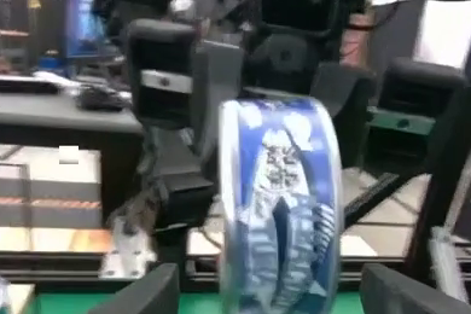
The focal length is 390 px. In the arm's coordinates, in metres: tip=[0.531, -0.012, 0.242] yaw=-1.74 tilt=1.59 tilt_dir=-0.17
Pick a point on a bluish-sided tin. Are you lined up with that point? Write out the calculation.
Bluish-sided tin: pixel (279, 155)
Spot straight below the gripper: below the image
Error right in the image: about -0.001 m
Error up in the image: about 0.016 m
Image right, in the arm's axes = (cos(yaw), sin(yaw)) = (cos(-1.74), sin(-1.74)) = (-0.168, -0.986)
Image up, in the arm's axes = (-sin(yaw), cos(yaw)) = (0.986, -0.168)
Move = error right * image right + error up * image up = -0.001 * (-0.168, -0.986) + 0.016 * (0.986, -0.168) = (0.016, -0.002) m
Target = tip + move = (0.531, -0.012) + (0.016, -0.002) = (0.547, -0.014) m
Length of the move = sqrt(0.016^2 + (-0.002)^2) = 0.016 m
Lined up (within 0.02 m)? 0.016 < 0.02, so yes
